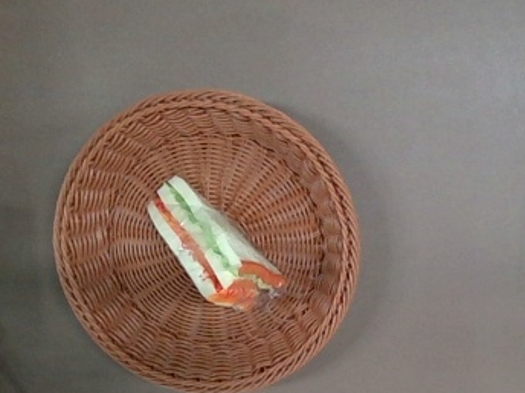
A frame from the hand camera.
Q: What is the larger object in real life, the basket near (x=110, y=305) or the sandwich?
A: the basket
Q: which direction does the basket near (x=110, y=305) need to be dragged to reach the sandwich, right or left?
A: right
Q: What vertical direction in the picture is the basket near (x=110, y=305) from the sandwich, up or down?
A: down
